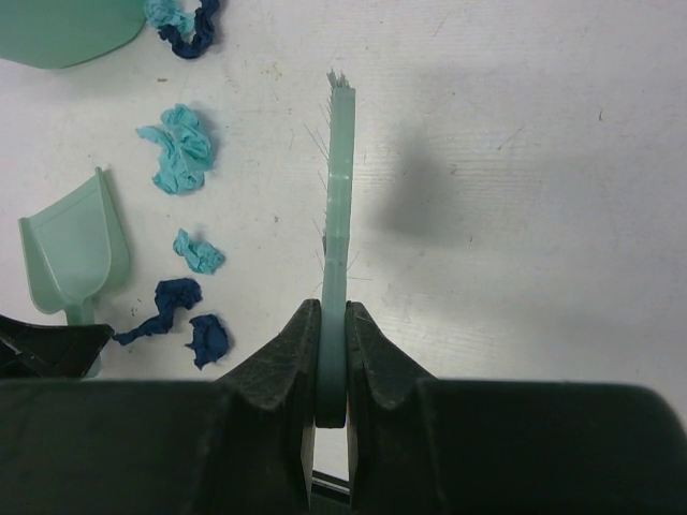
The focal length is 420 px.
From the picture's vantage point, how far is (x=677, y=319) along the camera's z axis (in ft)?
0.885

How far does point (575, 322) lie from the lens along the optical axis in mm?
292

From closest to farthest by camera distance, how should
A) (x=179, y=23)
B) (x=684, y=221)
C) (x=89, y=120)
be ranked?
(x=684, y=221) < (x=179, y=23) < (x=89, y=120)

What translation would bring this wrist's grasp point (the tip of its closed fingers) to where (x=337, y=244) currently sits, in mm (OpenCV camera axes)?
(2, -23, 8)

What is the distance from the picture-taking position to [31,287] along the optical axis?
1.522 feet

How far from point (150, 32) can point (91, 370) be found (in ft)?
1.110

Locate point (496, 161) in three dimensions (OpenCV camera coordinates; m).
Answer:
(0.112, -0.068, 0.303)

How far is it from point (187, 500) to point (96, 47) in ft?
1.631

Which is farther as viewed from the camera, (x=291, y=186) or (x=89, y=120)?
(x=89, y=120)

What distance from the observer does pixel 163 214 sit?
0.419 metres

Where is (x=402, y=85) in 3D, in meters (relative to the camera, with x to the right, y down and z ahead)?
(0.047, -0.131, 0.324)

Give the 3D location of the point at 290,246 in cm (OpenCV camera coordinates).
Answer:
(-4.4, -0.9, 37.0)

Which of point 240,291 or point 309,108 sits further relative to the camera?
point 240,291

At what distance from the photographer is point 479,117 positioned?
30.5 centimetres

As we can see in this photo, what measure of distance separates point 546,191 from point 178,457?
0.311 meters

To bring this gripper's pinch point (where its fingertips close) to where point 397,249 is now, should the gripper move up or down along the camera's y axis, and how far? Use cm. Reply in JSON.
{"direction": "up", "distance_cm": 2.4}

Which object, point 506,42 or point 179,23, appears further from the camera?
point 179,23

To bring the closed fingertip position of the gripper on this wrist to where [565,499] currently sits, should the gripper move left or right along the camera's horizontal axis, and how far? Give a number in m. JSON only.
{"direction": "right", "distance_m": 0.018}

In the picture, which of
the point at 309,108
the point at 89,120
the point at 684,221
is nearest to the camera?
the point at 684,221

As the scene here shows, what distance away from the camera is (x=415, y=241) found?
329 mm

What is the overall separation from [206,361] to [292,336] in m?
0.318

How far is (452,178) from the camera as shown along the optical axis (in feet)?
1.035

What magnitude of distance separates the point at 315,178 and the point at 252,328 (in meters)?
0.149

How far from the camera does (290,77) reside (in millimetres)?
358

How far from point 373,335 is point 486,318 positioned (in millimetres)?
231

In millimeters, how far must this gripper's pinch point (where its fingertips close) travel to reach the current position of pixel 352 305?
15

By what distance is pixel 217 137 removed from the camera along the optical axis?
0.389 meters
